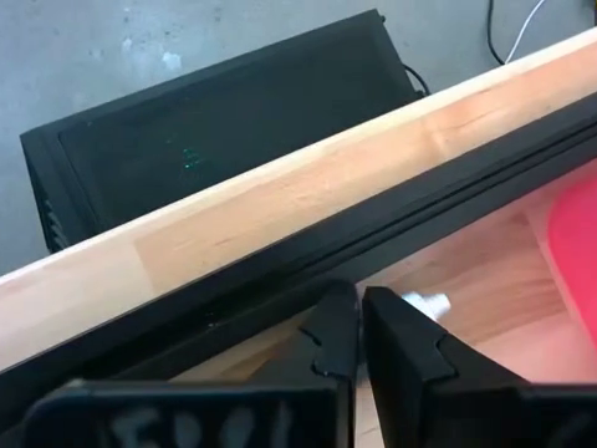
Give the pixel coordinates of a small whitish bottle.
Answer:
(427,303)

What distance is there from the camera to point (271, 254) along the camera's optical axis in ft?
0.358

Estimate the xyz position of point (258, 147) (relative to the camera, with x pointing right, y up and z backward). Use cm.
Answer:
(-5.0, 9.6, -51.2)

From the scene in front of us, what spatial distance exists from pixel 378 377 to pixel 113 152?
0.495 metres

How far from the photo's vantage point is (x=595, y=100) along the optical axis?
127mm

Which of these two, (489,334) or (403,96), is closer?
(489,334)

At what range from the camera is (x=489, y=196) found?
0.119 m

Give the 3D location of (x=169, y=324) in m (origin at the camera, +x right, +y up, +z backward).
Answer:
(-0.032, -0.025, -0.104)

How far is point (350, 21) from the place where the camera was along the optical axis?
1.742 feet

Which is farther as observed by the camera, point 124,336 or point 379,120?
point 379,120

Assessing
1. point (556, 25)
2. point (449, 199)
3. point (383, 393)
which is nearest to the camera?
point (383, 393)

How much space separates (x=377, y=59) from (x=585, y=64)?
41.0 cm

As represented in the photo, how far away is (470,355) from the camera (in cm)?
6.5

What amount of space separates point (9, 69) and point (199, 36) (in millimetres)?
433

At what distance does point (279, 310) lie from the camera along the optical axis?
0.359 feet

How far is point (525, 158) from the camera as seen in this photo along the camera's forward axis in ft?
0.403

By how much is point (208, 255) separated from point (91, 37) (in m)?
1.085

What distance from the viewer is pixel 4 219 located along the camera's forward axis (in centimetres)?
92.4
